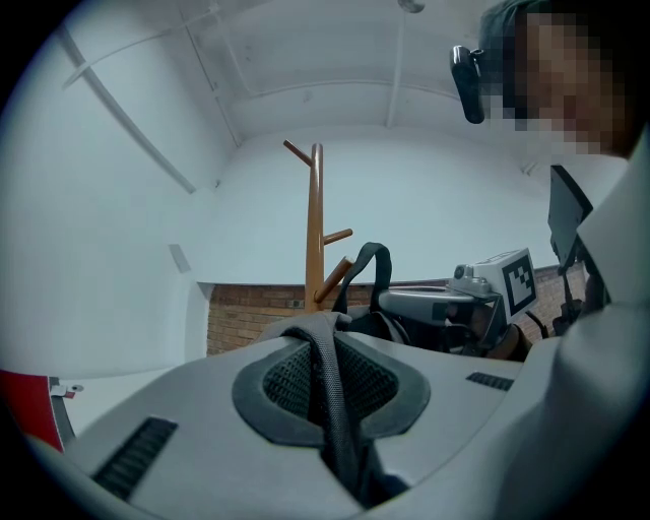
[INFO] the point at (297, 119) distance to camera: 127 cm
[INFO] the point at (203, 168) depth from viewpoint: 103 cm
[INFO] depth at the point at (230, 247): 99 cm
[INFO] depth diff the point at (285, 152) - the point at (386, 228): 33 cm
